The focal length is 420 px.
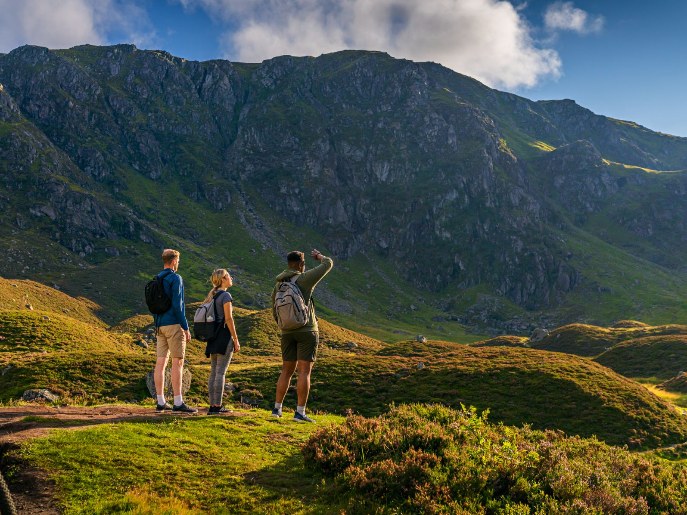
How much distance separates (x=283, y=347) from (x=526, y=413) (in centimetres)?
2898

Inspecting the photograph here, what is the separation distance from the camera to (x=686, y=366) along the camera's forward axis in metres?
65.3

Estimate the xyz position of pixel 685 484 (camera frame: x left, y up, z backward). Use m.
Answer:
(-8.09, -5.44, -10.58)

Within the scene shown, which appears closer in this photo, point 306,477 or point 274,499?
point 274,499

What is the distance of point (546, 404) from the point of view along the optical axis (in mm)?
36084

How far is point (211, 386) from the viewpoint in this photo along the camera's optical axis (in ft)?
44.4

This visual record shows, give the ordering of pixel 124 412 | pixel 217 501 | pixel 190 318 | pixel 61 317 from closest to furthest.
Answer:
pixel 217 501, pixel 124 412, pixel 61 317, pixel 190 318

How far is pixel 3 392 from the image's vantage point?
25.9 metres

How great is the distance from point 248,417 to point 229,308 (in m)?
3.90

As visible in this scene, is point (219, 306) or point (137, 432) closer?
point (137, 432)

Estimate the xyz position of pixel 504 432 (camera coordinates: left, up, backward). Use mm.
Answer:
(-4436, -4905, -12045)

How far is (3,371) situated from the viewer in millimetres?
28916

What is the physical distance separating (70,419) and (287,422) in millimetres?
6555

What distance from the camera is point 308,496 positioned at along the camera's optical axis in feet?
26.5

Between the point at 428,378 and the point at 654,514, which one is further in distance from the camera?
the point at 428,378

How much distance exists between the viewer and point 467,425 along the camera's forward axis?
11.1 m

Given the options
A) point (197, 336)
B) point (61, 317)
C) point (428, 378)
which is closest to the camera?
point (197, 336)

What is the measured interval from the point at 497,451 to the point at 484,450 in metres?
0.26

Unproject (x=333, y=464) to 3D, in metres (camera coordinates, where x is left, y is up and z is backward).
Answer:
(0.25, -4.63, -9.31)

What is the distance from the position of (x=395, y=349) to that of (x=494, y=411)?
27.5m

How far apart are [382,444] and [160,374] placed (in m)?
7.46

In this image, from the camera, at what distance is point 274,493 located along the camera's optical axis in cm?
781

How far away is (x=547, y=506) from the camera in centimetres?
832
